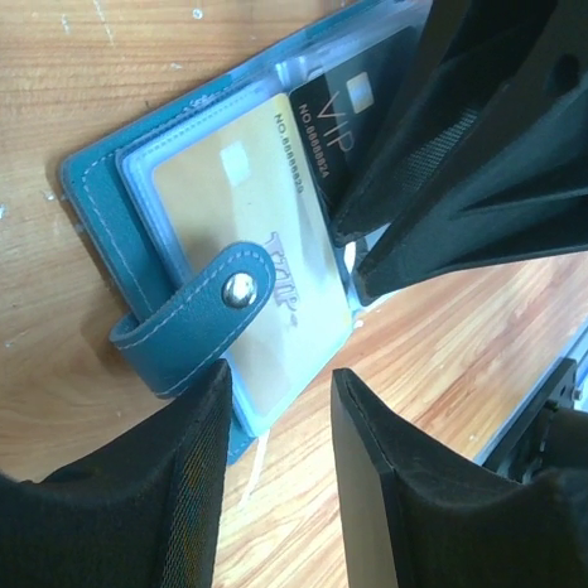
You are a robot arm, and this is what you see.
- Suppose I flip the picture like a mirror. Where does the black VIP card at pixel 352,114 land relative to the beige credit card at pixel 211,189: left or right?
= left
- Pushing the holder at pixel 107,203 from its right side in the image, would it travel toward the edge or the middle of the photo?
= the edge
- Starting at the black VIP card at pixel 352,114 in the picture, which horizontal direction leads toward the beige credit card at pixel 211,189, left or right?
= left
